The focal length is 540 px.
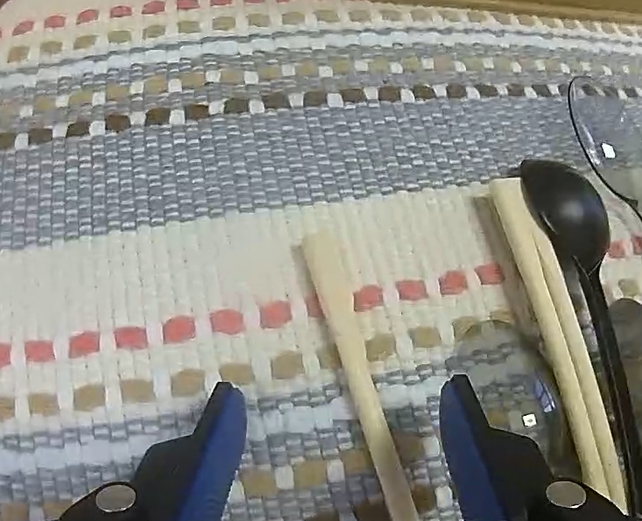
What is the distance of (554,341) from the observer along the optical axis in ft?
0.474

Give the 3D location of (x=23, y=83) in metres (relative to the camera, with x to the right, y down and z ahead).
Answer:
(-0.104, -0.061, 0.160)

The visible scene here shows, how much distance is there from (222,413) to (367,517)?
0.050m

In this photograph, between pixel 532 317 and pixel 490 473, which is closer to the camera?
pixel 490 473

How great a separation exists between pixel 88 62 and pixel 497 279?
154 mm

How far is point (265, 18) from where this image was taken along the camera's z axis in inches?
7.29

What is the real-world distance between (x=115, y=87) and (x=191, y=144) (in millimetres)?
37

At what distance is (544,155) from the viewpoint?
0.178 meters

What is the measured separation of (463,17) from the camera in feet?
0.662

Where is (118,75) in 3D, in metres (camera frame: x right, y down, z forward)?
(-0.069, -0.062, 0.166)

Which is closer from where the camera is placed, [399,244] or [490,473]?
[490,473]

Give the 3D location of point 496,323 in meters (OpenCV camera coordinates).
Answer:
(0.050, 0.018, 0.149)

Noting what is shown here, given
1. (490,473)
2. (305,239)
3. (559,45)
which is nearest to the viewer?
(490,473)

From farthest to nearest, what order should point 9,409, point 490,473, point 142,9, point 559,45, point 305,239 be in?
point 559,45 → point 142,9 → point 305,239 → point 9,409 → point 490,473

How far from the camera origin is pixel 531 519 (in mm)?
71

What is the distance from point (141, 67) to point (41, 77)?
37 millimetres

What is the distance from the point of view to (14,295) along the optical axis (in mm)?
132

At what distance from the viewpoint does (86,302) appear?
0.443 feet

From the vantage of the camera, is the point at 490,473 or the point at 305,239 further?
the point at 305,239

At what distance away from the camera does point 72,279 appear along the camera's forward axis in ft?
0.449

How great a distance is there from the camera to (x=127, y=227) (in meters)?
0.145

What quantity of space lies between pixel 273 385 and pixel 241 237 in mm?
42

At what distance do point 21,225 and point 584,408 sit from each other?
0.561ft
